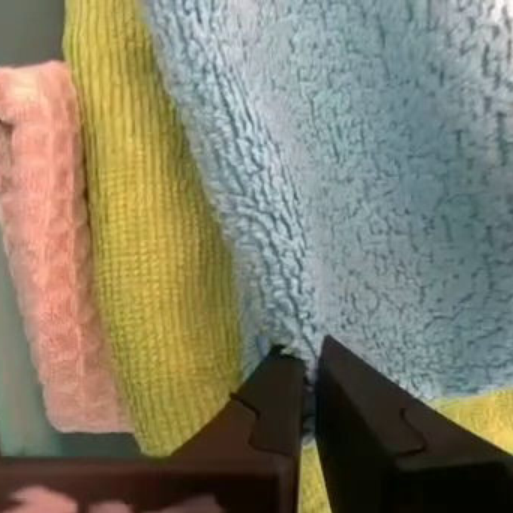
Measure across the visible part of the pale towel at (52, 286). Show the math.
True size ≈ 8.1 cm
Endpoints: (16, 68), (76, 430)
Size in the image = √((76 - 16)² + (430 - 68)²) = 367 px
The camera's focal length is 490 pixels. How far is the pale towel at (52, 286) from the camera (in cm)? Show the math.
Depth = focal length · true size / size in the image = 490 · 8.1 / 367 = 10.8 cm
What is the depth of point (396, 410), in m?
0.069
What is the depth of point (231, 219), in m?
0.098
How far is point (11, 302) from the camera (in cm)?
13.2
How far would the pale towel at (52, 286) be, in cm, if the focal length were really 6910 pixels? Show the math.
Depth = focal length · true size / size in the image = 6910 · 8.1 / 367 = 152.5 cm
